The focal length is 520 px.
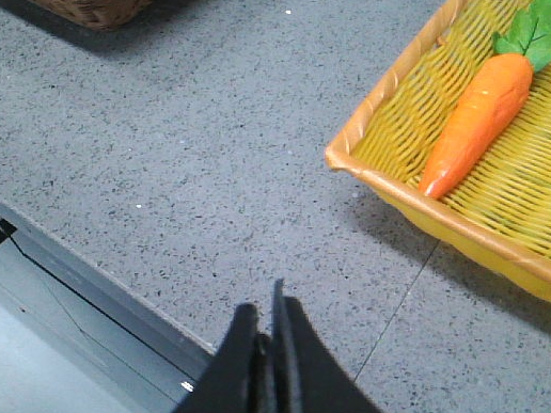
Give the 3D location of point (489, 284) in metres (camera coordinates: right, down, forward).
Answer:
(0.128, 0.047, 0.322)

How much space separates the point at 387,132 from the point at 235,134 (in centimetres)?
11.9

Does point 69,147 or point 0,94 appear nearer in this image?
point 69,147

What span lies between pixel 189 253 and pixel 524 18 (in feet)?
0.975

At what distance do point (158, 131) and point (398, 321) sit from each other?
0.718ft

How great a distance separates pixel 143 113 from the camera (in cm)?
40.5

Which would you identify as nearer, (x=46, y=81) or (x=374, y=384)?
(x=374, y=384)

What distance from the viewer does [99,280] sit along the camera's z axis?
1.093 feet

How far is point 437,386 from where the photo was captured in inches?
11.29

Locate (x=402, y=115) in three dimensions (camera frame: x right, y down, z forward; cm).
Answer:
(8.1, -5.8, 33.9)

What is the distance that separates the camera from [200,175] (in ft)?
1.215

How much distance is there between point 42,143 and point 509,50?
35.3cm

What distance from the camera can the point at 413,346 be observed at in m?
0.299

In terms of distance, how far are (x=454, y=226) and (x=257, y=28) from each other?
283 mm

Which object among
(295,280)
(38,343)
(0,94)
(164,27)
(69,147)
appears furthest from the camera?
(38,343)

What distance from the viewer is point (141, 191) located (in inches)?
14.22

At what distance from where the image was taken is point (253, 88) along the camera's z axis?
0.422m

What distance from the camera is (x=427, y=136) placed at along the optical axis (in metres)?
0.360

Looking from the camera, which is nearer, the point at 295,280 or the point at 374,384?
the point at 374,384

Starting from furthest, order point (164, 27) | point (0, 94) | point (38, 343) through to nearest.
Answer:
point (38, 343), point (164, 27), point (0, 94)

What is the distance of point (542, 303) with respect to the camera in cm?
31.5

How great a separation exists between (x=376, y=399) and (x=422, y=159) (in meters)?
0.159

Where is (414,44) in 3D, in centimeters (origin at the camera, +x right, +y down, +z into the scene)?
(9.2, -10.8, 35.3)
